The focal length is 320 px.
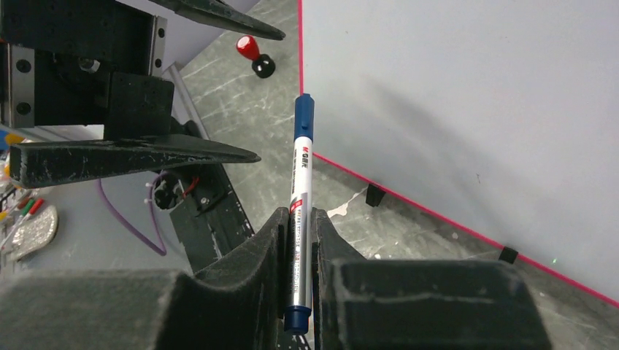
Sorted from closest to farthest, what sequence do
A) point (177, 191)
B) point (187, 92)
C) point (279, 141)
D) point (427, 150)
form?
point (427, 150) < point (279, 141) < point (177, 191) < point (187, 92)

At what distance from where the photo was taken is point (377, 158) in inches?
14.97

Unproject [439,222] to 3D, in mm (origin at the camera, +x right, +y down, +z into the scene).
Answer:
(150, 59, 383)

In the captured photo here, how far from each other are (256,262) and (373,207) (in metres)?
0.35

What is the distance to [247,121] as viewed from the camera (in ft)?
1.87

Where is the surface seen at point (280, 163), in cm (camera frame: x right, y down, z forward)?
(-5.6, -1.6, 50.8)

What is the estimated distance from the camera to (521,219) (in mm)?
296

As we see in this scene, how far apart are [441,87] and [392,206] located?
17.5 cm

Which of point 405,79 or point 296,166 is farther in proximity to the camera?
point 405,79

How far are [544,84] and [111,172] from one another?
29.8cm

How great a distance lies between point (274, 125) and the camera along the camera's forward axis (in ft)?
1.78

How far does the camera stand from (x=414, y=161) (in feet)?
1.14

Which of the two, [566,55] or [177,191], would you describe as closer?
[566,55]

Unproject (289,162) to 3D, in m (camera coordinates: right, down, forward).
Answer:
(-0.041, -0.018, 0.502)

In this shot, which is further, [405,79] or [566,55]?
[405,79]

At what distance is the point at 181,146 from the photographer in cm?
19.7

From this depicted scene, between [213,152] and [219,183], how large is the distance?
350mm

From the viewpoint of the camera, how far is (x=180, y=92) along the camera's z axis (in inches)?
26.38

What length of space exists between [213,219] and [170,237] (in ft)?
0.30

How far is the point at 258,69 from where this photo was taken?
1.893 ft

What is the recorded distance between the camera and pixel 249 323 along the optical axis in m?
0.06

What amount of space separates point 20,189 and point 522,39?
107.0cm

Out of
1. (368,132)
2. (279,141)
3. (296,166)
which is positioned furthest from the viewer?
(279,141)
